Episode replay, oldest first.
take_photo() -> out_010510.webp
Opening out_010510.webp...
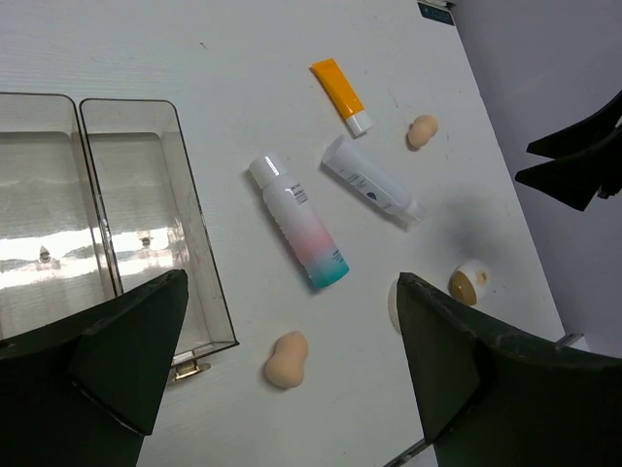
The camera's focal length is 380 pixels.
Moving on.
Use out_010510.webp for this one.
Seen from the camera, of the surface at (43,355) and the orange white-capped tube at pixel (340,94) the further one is the orange white-capped tube at pixel (340,94).
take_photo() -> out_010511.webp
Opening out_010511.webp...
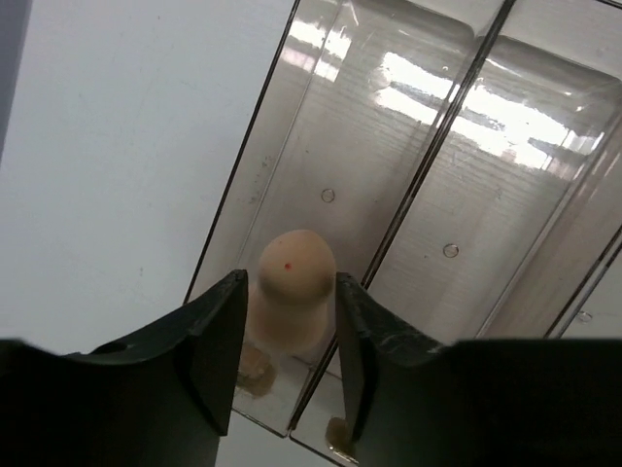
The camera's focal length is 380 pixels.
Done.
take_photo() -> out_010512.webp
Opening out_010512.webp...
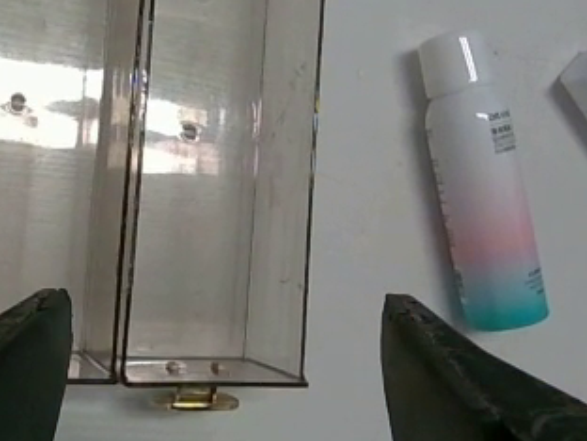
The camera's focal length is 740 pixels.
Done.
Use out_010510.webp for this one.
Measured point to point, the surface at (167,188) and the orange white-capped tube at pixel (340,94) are 28.1 centimeters apart.
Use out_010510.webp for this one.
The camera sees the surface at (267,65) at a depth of 49.3 centimeters.
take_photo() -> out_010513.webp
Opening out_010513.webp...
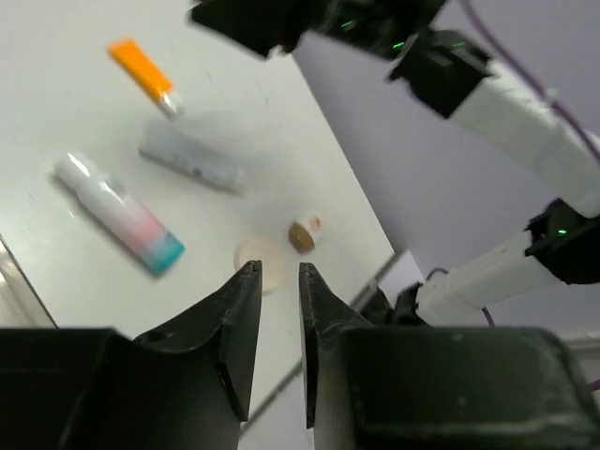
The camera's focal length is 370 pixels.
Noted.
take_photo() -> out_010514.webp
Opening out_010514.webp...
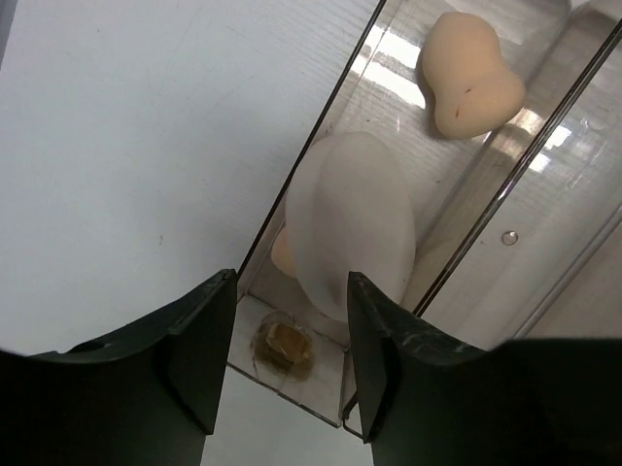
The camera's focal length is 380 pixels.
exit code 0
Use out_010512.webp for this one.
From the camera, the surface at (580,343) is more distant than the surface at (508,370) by 36.5 centimeters.
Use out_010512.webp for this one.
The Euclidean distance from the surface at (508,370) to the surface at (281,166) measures 25.4 centimeters.
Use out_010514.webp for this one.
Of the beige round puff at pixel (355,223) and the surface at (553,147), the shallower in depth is the beige round puff at pixel (355,223).
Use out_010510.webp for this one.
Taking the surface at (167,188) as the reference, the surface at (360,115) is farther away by 15.2 centimeters.
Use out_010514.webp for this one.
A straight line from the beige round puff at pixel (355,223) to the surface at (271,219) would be 8.1 centimeters long.
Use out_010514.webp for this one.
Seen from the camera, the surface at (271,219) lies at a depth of 22.9 centimeters.
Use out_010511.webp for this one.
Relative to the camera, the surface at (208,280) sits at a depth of 26.1 centimeters.
